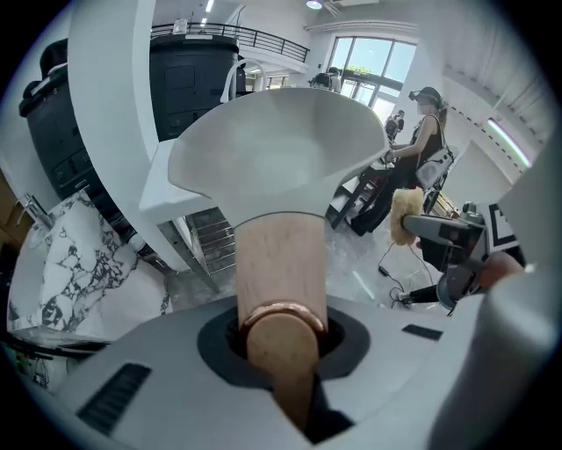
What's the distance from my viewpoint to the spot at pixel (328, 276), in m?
About 1.079 meters.
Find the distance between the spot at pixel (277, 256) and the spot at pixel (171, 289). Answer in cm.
It's about 111.5 centimeters.
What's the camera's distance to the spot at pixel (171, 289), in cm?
The spot at pixel (171, 289) sits about 72.6 centimeters away.
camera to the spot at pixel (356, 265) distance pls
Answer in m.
I'd estimate 1.203 meters.
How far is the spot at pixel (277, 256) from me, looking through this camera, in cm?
The depth is 6.4 centimeters.
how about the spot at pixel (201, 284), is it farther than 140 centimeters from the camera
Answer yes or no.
no
